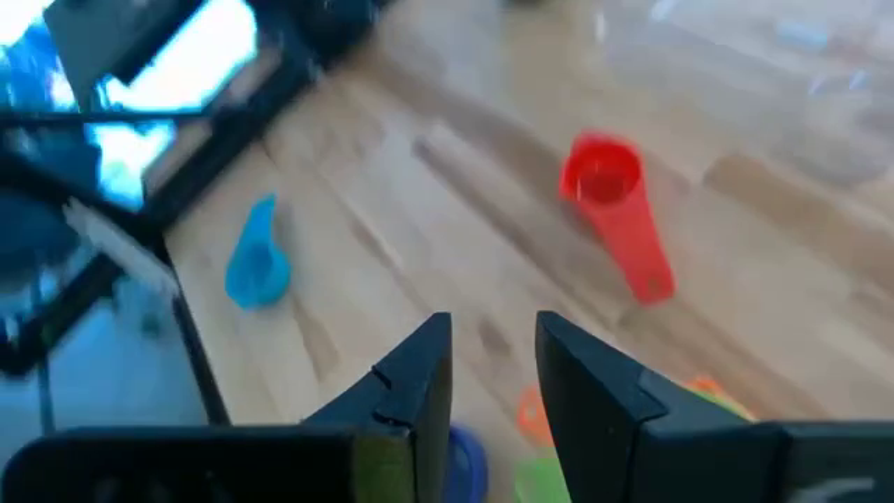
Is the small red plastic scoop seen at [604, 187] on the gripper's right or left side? right
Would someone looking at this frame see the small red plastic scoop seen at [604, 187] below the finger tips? no
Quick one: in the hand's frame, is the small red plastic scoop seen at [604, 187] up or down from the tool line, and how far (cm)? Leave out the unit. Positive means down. 2.4
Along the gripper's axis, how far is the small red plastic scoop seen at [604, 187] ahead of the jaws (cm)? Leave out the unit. 26.4
